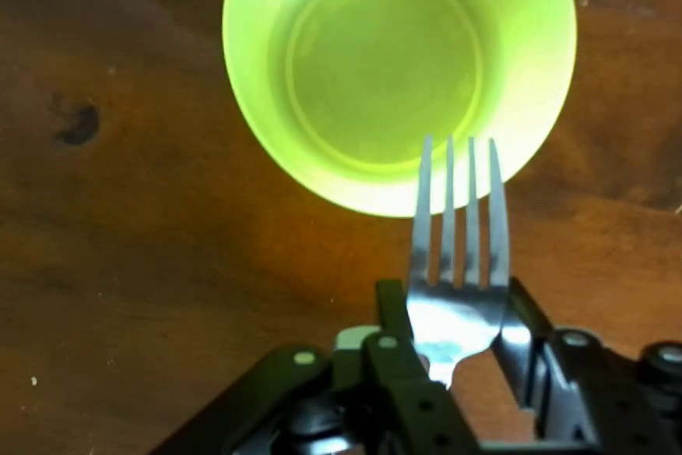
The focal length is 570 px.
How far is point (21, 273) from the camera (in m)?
0.236
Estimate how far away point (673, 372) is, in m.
0.115
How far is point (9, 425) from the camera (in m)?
0.239
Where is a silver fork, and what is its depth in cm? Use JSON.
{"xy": [457, 319], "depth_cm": 15.6}
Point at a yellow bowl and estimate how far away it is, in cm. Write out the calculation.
Pixel: (264, 85)
Endpoints: (233, 93), (567, 93)
Size in the image = 567 - 233 = 334 px
Real size ≈ 11.3 cm
Depth = focal length · real size / size in the image = 570 · 11.3 / 334 = 19.3 cm
